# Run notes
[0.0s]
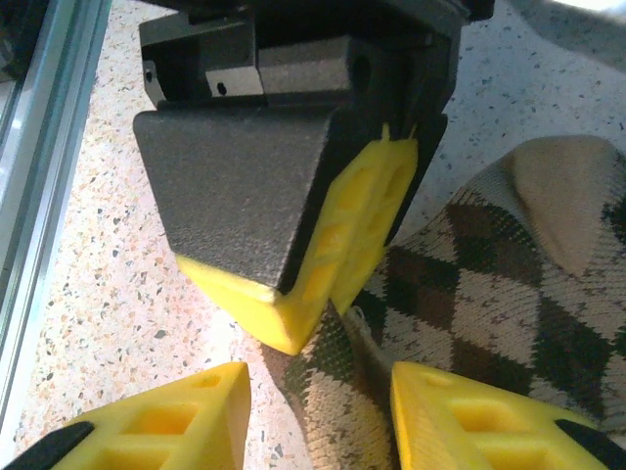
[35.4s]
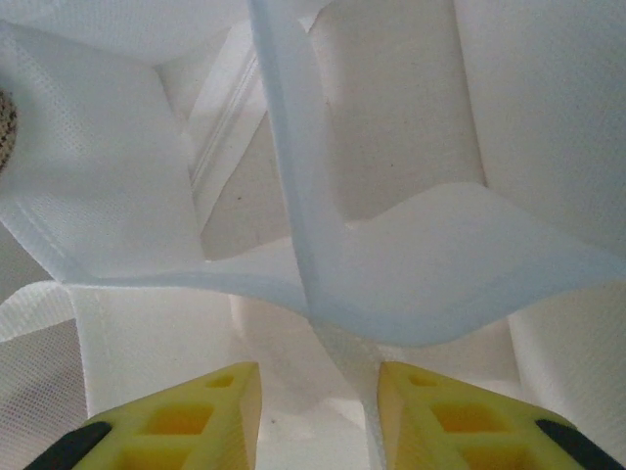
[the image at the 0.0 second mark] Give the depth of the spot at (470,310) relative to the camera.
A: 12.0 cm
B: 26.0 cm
A
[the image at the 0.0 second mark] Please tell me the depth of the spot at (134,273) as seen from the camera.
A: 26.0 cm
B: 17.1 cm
B
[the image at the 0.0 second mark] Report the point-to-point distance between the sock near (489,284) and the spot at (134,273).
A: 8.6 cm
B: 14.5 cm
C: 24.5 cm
B
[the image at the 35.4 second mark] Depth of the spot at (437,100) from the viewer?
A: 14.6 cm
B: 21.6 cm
A
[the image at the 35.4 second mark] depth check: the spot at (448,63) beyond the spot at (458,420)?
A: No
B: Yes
B
